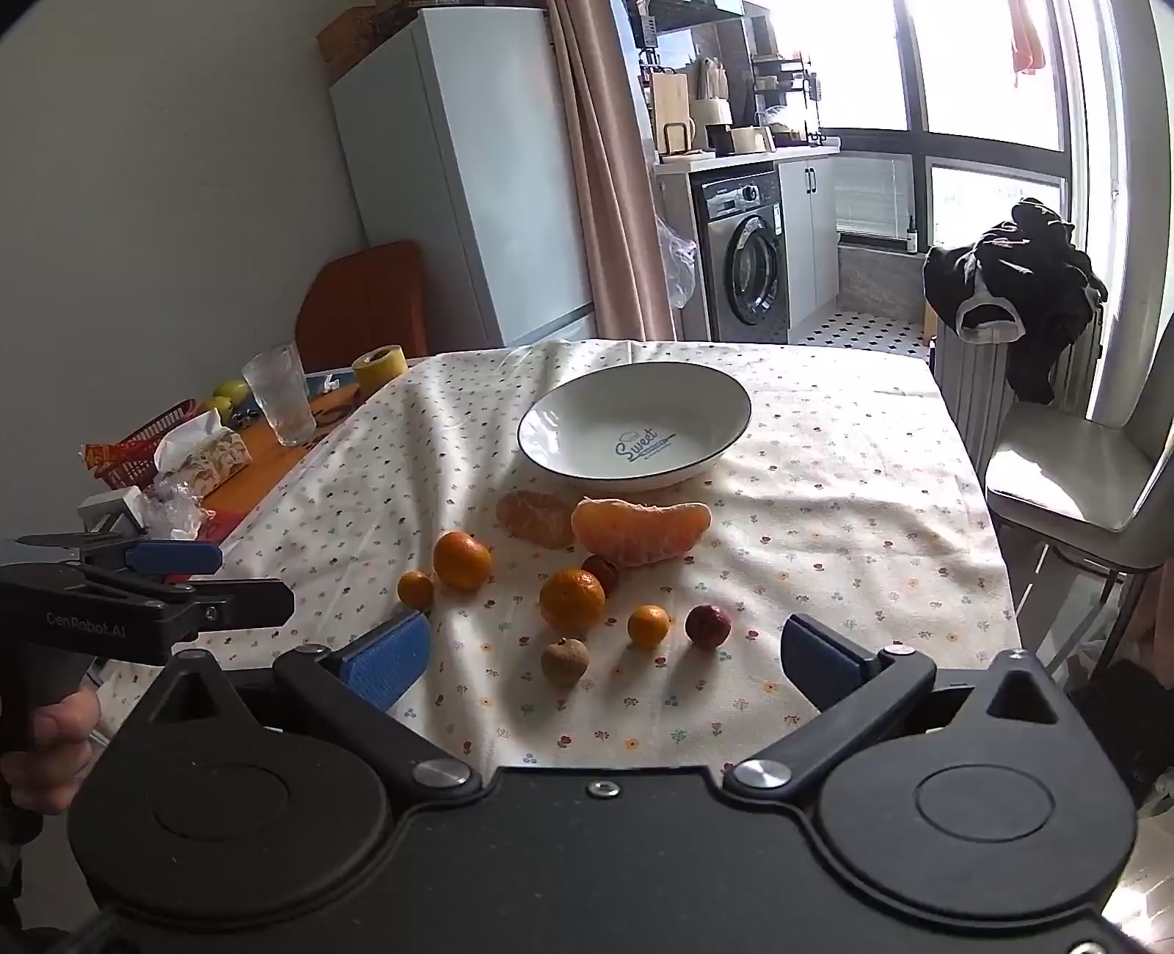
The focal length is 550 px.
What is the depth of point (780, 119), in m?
2.272
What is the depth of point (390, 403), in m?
0.680
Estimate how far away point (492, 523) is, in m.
0.443
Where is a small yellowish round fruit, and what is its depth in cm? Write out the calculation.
Location: (650, 624)
Edge pixels: (632, 642), (664, 610)
Span in the image = √((664 − 632)² + (642 − 610)²) = 45 px
Real span ≈ 2.7 cm
Distance = focal length × real span ÷ span in the image = 550 × 2.7 ÷ 45 = 33.0 cm
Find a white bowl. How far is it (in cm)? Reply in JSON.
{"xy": [646, 425], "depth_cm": 52.0}
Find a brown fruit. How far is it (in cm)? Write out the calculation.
Location: (564, 660)
Edge pixels: (546, 646), (582, 674)
Span in the image = √((582 − 546)² + (674 − 646)²) = 46 px
Real span ≈ 2.6 cm
Distance = focal length × real span ÷ span in the image = 550 × 2.6 ÷ 46 = 31.1 cm
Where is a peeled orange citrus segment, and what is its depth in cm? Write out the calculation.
Location: (633, 534)
Edge pixels: (574, 531), (701, 536)
Span in the image = √((701 − 574)² + (536 − 531)²) = 127 px
Real span ≈ 8.6 cm
Distance = focal length × real span ÷ span in the image = 550 × 8.6 ÷ 127 = 37.2 cm
